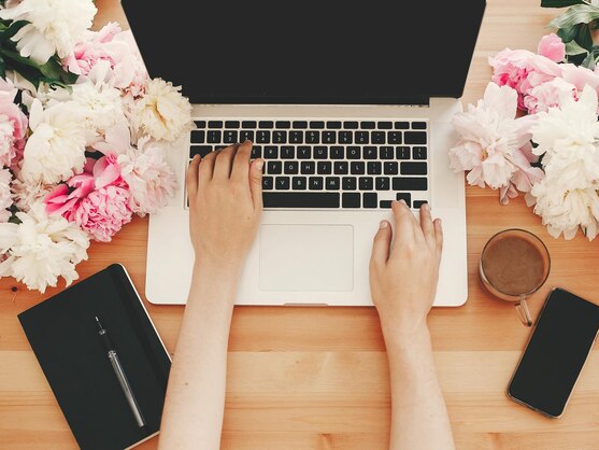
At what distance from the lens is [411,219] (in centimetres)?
82

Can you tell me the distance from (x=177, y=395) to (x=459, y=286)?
42cm

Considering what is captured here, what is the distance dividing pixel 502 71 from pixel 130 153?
0.56m

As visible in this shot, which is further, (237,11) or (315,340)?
(315,340)

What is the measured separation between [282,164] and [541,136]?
1.17 ft

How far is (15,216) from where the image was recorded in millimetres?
791

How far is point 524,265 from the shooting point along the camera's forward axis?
797 mm

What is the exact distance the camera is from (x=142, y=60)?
820mm

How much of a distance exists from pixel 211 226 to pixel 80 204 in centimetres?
18

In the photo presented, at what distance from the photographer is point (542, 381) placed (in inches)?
30.8

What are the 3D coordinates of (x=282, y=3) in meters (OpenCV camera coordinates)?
(-0.02, -0.26, 0.66)

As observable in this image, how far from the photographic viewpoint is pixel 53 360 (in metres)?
0.81

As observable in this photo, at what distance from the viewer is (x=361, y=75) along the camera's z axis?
0.79 metres

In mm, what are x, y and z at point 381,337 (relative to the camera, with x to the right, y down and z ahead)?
(118, 162, 820)

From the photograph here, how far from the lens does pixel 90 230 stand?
0.79 meters

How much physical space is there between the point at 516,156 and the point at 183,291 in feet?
1.68

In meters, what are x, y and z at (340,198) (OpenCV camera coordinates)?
(0.06, -0.04, 0.83)

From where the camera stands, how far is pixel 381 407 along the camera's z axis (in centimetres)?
80

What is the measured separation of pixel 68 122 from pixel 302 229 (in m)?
0.34

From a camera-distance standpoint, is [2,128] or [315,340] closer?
[2,128]
